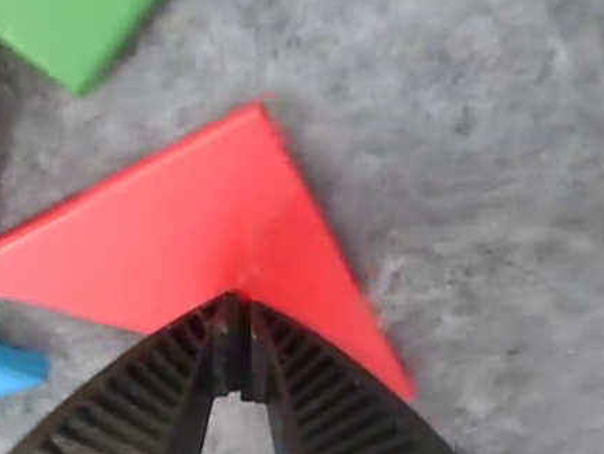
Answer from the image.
<question>Find the distance between the red triangle at pixel <190, 226> and point <207, 81>. Use cm. Tell me briefly.</question>
<answer>Close to 2.6 cm.</answer>
<question>Estimate the real-world distance between point <285, 309> and point <348, 292>. Use cm. Answer in a sentence.</question>
<answer>It comes to 1.3 cm.</answer>
<question>Say which is nearer to the lens: point <332, 9> or point <439, 381>. Answer in a sentence.</question>
<answer>That's point <332, 9>.</answer>
<question>The red triangle at pixel <190, 226> or point <289, 436>, which one's closer? Answer in a sentence.</question>
<answer>The closer one is point <289, 436>.</answer>
<question>What distance separates point <348, 292> from the camera? Use cm. Tell me briefly.</question>
<answer>12.4 cm from the camera.</answer>
<question>What distance separates point <207, 81> from the camera? Use cm. Tell me briefly.</question>
<answer>10.9 cm, roughly.</answer>
<question>Guess how far point <285, 309> is from the lens. Use cm. Answer in a sentence.</question>
<answer>It's about 12.5 cm away.</answer>
